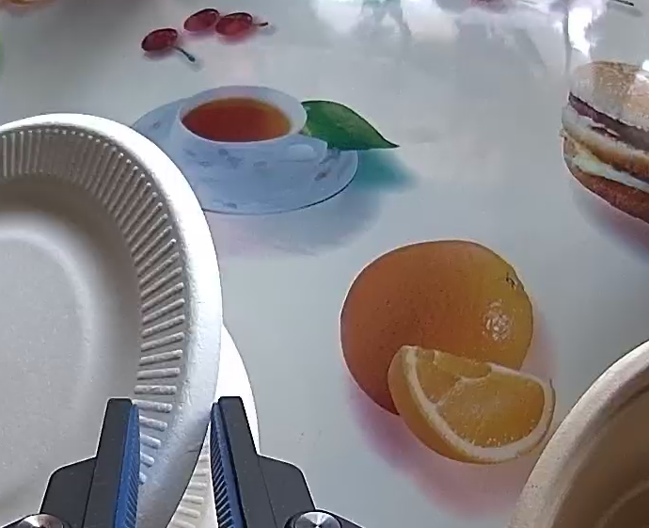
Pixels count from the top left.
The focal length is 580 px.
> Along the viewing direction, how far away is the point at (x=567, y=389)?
That's 17.4cm.
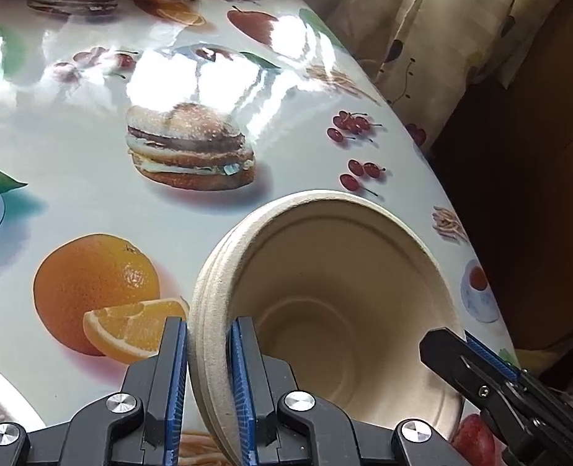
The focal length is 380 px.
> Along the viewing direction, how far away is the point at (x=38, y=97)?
That's 20.3cm.
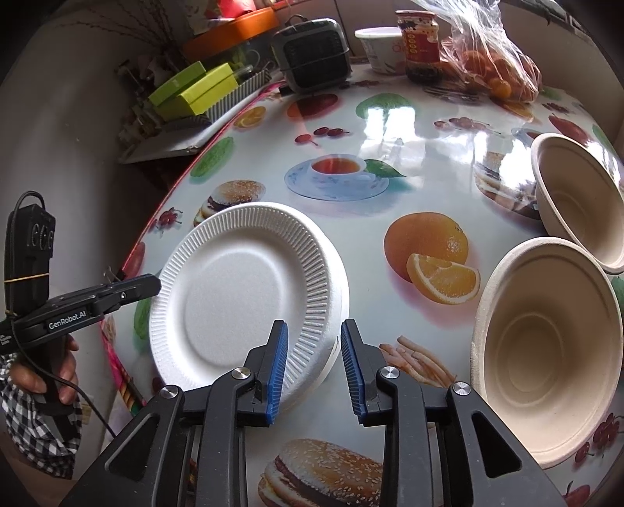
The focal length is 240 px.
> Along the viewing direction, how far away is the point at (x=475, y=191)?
That's 16.8cm.
